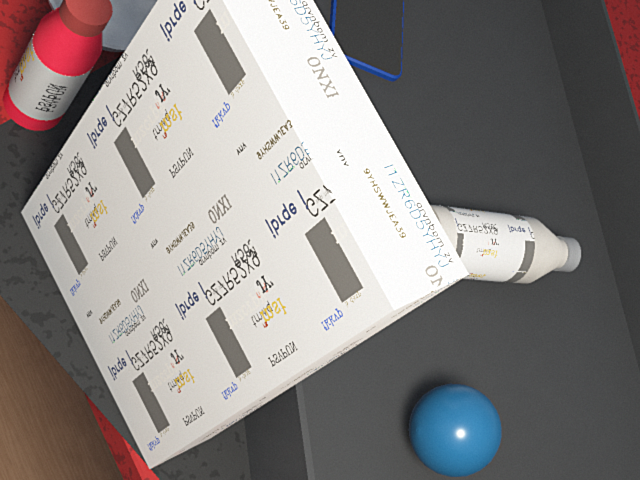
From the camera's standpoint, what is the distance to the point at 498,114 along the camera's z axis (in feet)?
3.254

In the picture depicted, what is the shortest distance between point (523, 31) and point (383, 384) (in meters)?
0.442

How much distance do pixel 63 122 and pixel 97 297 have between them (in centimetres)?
15.7

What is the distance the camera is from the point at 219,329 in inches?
22.40

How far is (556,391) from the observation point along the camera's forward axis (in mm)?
883

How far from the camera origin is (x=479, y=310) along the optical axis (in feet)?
2.879

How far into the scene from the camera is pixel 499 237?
0.844m

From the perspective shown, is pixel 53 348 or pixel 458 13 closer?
pixel 53 348

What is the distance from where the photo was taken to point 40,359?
149.0cm

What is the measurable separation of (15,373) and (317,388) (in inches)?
32.10

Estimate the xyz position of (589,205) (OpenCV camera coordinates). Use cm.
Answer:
(25.4, -3.3, 100.3)

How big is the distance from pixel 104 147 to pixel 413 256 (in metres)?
0.215

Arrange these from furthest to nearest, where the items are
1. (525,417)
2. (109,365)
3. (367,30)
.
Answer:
1. (367,30)
2. (525,417)
3. (109,365)

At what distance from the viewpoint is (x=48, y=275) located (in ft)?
2.303

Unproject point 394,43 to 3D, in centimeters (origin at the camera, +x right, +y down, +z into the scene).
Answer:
(6.6, -17.5, 94.8)

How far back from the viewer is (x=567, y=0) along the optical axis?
1065mm

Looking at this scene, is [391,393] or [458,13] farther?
[458,13]
